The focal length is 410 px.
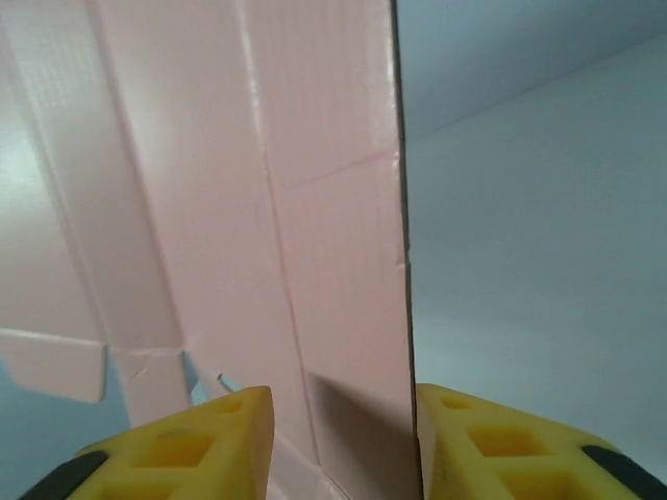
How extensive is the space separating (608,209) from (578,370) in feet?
0.460

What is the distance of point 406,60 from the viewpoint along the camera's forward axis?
578 millimetres

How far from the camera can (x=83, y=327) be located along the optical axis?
0.192 meters

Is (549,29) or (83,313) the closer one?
(83,313)

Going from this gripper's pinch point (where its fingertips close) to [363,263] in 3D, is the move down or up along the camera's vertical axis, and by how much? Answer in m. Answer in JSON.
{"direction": "up", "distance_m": 0.033}

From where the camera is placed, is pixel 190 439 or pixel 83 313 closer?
pixel 190 439

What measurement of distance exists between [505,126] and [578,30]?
0.123 metres

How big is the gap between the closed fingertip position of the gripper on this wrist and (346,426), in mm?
13

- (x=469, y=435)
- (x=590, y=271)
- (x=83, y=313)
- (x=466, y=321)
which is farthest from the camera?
(x=466, y=321)

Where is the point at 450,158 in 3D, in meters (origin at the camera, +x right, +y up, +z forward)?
(0.161, 0.127, 0.570)

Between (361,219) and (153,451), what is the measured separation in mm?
55

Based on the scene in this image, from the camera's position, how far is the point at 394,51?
0.219 feet

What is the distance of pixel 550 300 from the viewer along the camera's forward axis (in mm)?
319

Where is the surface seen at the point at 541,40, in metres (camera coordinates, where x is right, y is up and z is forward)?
(0.240, 0.244, 0.470)

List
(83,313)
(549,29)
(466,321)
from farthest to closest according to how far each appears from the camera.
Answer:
(549,29)
(466,321)
(83,313)

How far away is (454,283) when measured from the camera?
0.412 m

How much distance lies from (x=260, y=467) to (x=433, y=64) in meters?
0.588

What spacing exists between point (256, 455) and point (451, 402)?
4.0 centimetres

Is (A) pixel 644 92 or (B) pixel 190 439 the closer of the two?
(B) pixel 190 439

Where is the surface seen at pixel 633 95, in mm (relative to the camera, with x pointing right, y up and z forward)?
(285, 148, 386)

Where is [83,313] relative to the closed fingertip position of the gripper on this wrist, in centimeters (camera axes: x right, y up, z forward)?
(-11.9, 0.6, 9.5)

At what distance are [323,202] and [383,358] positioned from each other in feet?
0.116

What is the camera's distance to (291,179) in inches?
3.69

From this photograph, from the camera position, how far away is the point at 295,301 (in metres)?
0.105

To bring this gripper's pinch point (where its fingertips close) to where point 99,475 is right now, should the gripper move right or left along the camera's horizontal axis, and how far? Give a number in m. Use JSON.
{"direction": "left", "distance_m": 0.035}

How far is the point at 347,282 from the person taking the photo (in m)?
0.088

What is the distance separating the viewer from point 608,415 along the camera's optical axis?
0.243 metres
